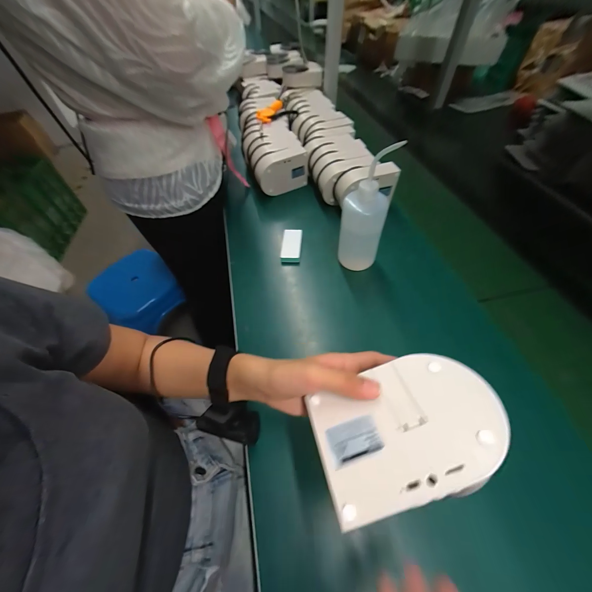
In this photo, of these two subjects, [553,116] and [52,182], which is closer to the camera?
[553,116]

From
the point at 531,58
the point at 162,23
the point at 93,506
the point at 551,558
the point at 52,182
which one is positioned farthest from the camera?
the point at 52,182

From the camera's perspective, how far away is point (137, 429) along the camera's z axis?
235mm

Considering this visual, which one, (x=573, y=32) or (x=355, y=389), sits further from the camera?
(x=573, y=32)

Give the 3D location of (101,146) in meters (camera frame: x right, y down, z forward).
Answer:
(-0.379, -0.293, 0.496)

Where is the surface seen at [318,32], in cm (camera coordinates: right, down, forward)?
(14.8, -170.5, 164.2)

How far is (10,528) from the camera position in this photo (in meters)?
0.14

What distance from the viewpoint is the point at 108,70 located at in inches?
14.91

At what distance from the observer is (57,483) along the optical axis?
16.3cm

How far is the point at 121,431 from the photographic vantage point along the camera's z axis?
0.716ft

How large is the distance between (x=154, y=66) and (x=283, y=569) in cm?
69.8

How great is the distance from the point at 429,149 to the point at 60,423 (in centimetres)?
134.4

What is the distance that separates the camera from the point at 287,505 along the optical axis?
357mm

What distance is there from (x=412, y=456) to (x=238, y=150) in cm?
85.1

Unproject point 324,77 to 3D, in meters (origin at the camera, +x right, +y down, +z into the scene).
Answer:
(0.106, -0.825, 0.958)

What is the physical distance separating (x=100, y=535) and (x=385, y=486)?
20.2cm

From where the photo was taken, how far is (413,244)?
552mm

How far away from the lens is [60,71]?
0.40 meters

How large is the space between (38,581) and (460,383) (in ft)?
0.97

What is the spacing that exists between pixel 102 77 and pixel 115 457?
1.714 feet

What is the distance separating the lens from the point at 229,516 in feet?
1.25

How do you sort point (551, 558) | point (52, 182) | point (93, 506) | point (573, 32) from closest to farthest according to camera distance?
point (93, 506), point (551, 558), point (573, 32), point (52, 182)

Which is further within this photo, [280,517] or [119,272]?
[119,272]
